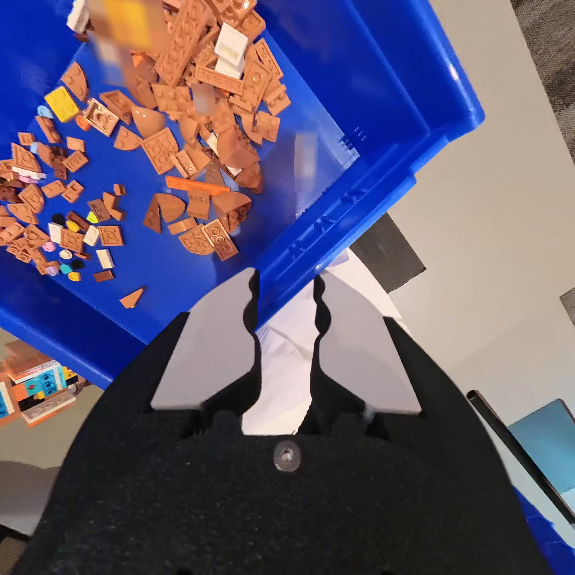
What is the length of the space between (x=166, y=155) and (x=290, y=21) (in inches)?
4.51

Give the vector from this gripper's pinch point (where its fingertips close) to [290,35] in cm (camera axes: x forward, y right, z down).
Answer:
(0.2, 0.2, -14.5)

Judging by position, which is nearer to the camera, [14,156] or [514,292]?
[14,156]

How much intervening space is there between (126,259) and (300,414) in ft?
0.67

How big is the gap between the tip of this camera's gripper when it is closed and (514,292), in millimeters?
247

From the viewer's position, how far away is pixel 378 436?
6.1 centimetres

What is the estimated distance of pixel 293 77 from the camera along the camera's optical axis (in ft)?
0.56

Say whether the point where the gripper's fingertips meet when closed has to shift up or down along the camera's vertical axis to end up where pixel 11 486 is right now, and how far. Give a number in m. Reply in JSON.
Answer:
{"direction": "down", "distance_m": 0.255}

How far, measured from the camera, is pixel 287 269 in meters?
0.14

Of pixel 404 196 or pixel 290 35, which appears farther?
pixel 404 196

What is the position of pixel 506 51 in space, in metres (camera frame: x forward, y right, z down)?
(0.175, 0.159, -0.171)

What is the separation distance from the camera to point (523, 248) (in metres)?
0.23

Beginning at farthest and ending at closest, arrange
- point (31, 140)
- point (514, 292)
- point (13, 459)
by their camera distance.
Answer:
point (13, 459), point (514, 292), point (31, 140)

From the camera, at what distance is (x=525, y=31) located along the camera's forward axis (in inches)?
31.71

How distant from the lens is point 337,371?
0.238ft

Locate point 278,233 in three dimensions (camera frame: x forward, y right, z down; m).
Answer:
(0.207, -0.008, -0.046)

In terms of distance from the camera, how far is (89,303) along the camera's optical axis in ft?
0.72

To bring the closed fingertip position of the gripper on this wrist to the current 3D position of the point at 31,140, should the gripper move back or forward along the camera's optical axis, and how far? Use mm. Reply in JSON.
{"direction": "forward", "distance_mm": 28}

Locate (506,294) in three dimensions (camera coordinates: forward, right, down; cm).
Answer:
(24.2, 22.0, 0.7)

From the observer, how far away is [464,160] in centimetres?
19.8

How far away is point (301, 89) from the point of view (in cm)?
17.2

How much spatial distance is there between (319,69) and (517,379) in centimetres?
48.9

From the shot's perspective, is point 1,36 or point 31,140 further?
point 31,140

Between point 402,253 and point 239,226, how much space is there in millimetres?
149

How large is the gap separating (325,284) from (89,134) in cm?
20.7

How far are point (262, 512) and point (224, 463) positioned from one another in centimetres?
1.1

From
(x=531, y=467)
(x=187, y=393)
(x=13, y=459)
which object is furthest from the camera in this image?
(x=531, y=467)
